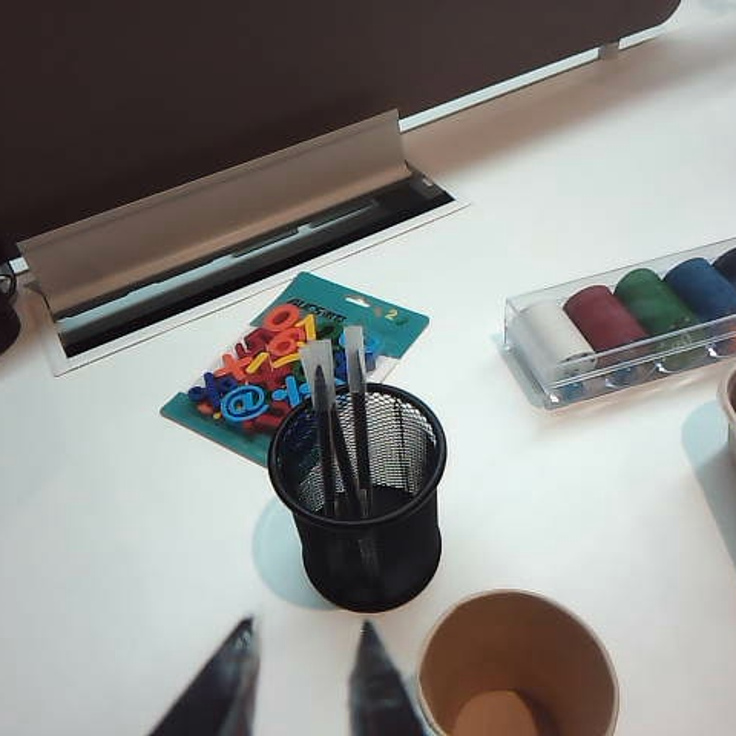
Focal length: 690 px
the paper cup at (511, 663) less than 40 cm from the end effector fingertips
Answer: yep
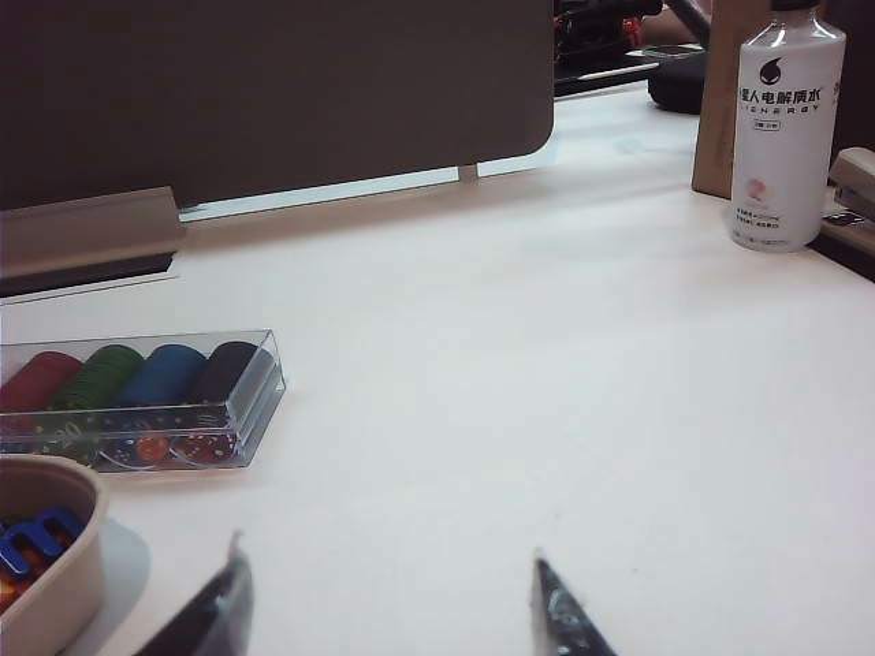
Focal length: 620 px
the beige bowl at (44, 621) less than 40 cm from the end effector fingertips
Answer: yep
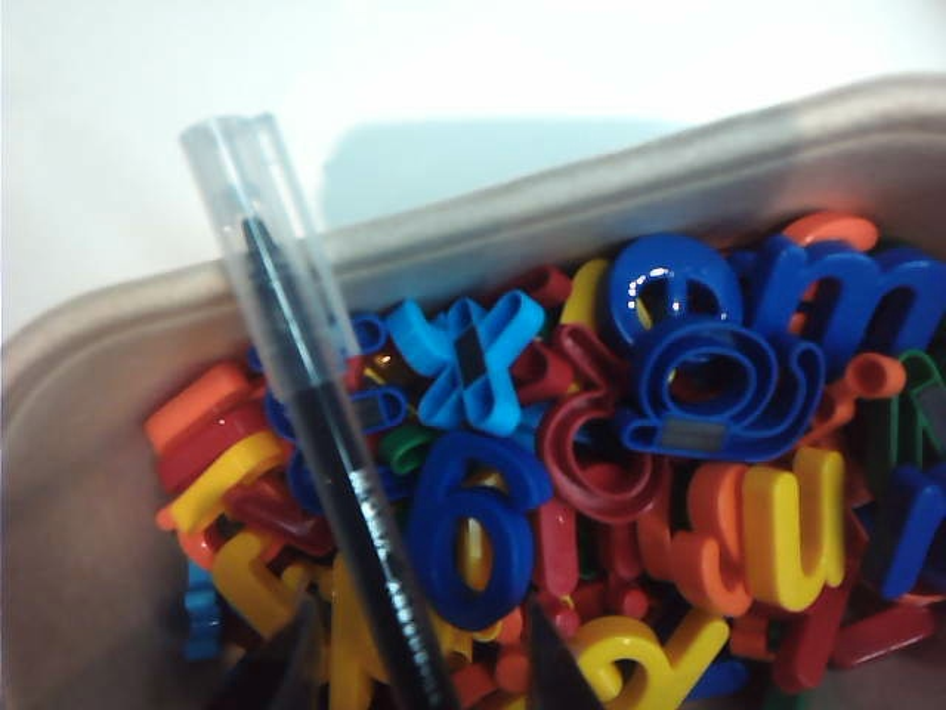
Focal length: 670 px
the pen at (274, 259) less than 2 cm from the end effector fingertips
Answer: nope
